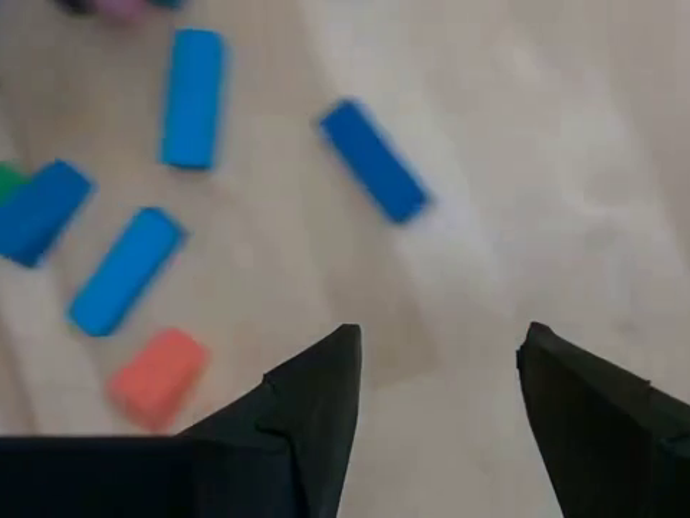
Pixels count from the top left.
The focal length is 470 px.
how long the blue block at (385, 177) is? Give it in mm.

Around 71 millimetres

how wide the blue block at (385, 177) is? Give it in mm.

Around 23 millimetres

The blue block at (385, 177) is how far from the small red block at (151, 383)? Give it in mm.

Around 163 millimetres

